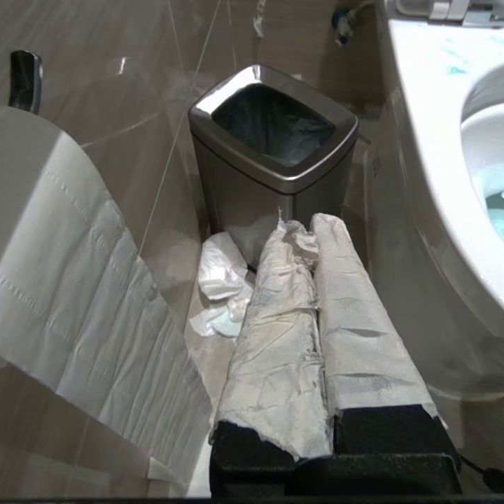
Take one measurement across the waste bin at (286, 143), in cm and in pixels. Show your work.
True span: about 27.4 cm
Edges: (204, 196), (344, 107)
Apparent span = sqrt((344 - 204)^2 + (196 - 107)^2) = 166 px
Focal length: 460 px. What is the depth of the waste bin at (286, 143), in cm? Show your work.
Distance = focal length * true span / apparent span = 460 * 27.4 / 166 = 75.9 cm
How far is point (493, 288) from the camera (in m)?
0.384
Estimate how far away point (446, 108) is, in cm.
50.3
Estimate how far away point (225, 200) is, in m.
0.765
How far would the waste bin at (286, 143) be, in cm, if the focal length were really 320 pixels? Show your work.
Distance = focal length * true span / apparent span = 320 * 27.4 / 166 = 52.8 cm
